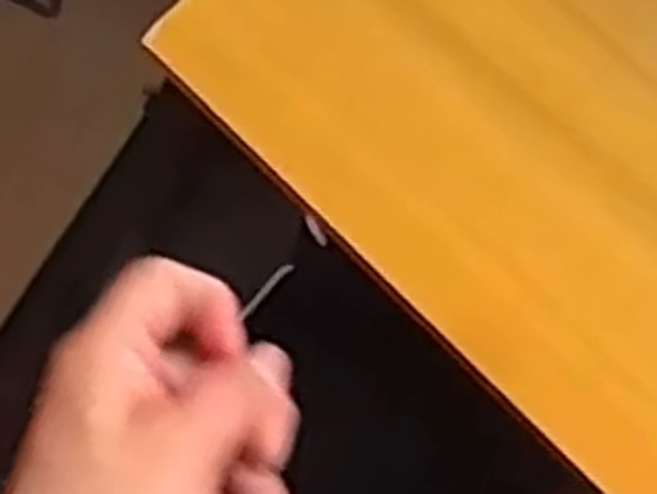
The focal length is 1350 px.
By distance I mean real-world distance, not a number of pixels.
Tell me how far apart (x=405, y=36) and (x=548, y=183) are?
0.225 ft

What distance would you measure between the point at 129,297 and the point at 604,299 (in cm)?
14.8

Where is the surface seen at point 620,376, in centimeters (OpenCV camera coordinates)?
(8.9, 3.9, 41.7)

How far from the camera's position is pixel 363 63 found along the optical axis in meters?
0.449

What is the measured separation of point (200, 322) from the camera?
41.5 cm

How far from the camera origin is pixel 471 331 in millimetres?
422

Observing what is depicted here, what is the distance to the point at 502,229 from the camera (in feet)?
1.428

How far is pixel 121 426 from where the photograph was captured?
1.224 ft

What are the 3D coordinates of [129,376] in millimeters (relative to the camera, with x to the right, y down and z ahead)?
(-57, 37, 384)

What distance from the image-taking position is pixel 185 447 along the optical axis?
38.1 centimetres

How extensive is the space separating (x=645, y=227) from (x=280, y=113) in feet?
0.402

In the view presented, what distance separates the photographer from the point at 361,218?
0.434 m

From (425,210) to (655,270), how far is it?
7.4 cm

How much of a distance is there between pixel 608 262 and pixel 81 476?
17.8 cm

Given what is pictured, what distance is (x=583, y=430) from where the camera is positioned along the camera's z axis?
409 millimetres

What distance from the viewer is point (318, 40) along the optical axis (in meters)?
0.451

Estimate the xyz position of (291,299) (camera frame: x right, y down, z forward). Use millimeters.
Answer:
(-15, 21, 536)
